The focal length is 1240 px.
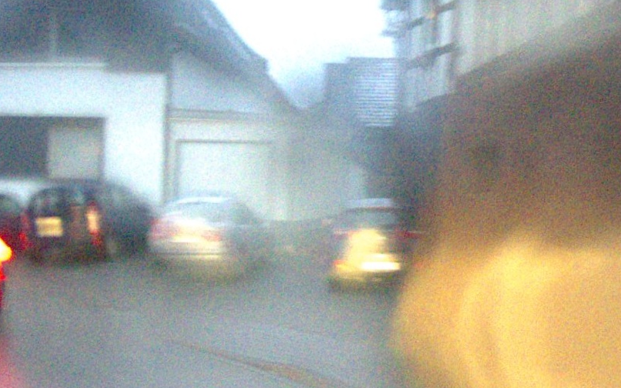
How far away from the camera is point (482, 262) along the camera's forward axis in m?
12.0

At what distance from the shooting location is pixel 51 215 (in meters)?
24.2

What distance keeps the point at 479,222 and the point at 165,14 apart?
17739mm

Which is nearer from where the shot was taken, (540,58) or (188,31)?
(540,58)

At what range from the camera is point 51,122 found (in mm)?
29351

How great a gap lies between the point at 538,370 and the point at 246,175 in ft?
61.2

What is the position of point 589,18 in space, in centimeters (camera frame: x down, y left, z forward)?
(-130, -218, 970)

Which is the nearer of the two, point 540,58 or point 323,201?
point 540,58

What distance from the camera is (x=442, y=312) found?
1301 centimetres

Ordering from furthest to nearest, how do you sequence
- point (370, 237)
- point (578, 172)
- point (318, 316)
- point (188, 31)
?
point (188, 31), point (370, 237), point (318, 316), point (578, 172)

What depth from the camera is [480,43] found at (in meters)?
12.6

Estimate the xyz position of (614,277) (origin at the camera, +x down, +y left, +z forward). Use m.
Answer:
(0.59, -2.25, 9.16)

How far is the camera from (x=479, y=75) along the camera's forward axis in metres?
12.5

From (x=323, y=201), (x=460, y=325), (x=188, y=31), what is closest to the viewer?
(x=460, y=325)

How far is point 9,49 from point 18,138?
2029mm

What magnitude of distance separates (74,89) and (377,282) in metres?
11.5

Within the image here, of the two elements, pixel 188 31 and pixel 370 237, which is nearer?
pixel 370 237

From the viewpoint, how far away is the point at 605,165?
9338 millimetres

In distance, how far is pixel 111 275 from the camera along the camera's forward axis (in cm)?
2434

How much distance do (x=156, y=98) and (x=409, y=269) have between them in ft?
34.0

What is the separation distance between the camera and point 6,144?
96.8 ft

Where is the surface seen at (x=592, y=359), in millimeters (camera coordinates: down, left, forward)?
(1206, -2144, 9436)

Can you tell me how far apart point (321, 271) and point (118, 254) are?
5560mm
